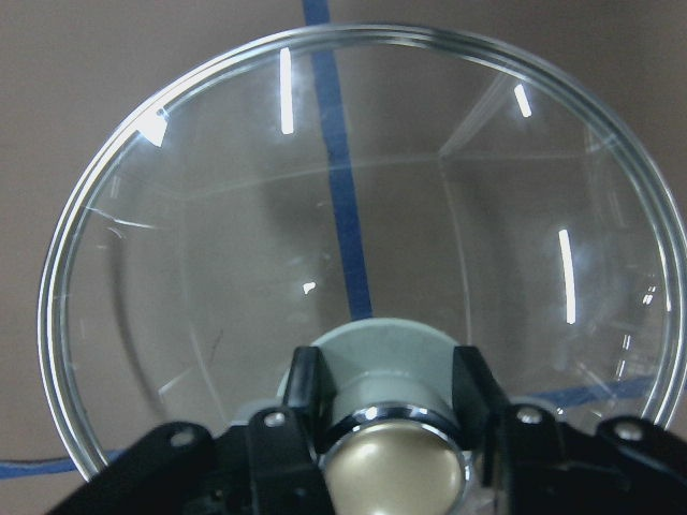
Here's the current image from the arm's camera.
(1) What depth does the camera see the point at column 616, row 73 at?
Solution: Around 207 mm.
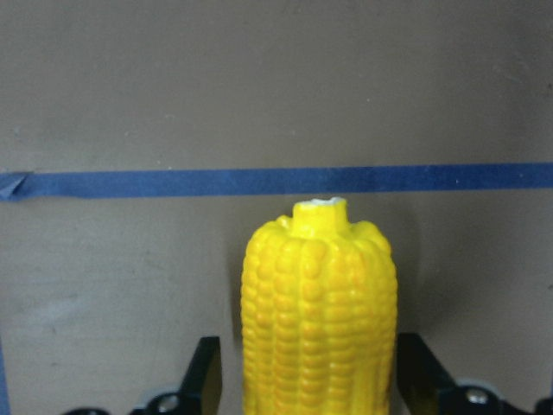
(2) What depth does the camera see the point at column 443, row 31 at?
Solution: Around 145 mm.
